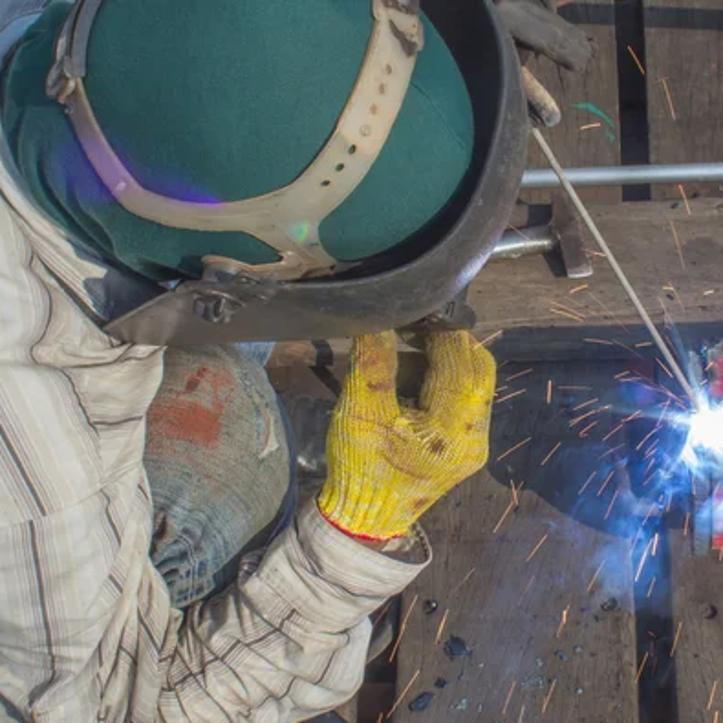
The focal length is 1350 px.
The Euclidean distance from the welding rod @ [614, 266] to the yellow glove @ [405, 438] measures 19.7 cm.
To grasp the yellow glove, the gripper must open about 10.6 cm.
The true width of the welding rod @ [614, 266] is 0.4 cm.
